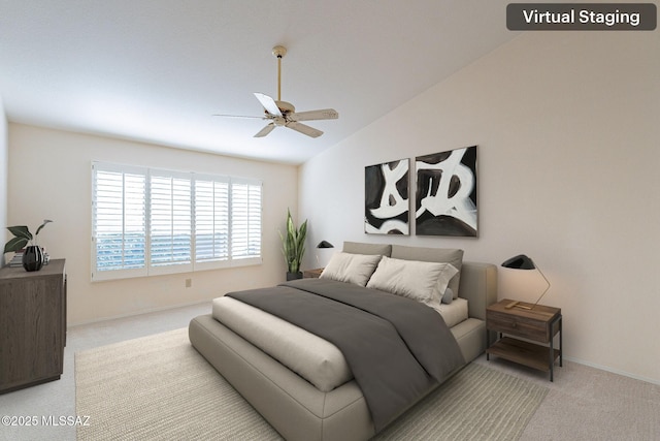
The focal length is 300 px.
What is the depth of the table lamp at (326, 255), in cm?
478.5
